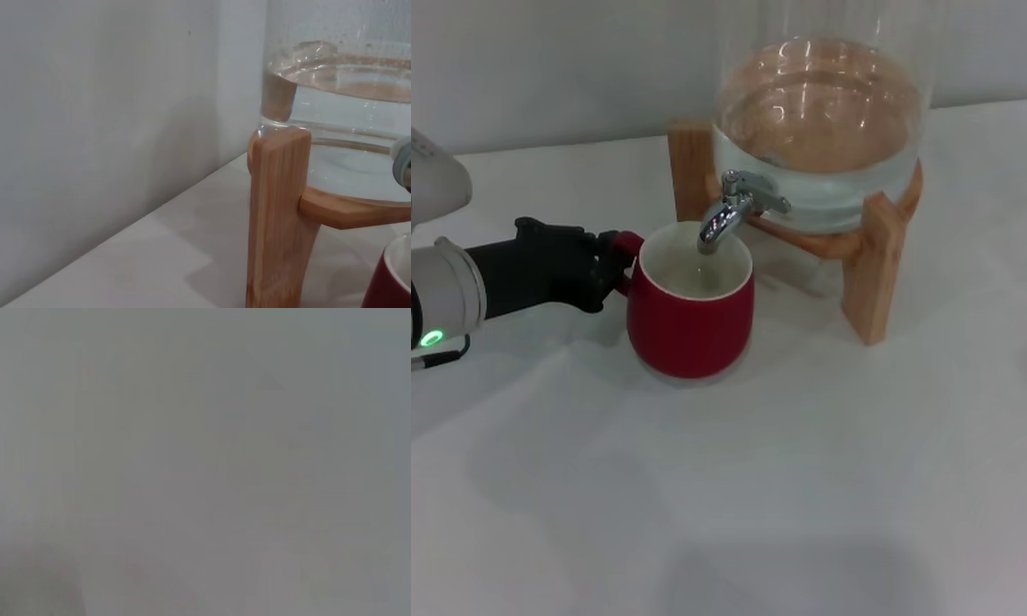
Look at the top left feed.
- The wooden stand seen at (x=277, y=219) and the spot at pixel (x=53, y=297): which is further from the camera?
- the spot at pixel (x=53, y=297)
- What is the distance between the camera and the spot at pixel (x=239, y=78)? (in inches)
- 17.4 in
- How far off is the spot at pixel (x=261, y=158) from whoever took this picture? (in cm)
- 20.7 cm
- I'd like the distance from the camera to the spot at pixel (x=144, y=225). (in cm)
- 37.0 cm
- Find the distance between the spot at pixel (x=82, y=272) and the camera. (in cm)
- 31.9 cm
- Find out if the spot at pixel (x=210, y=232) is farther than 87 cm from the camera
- no
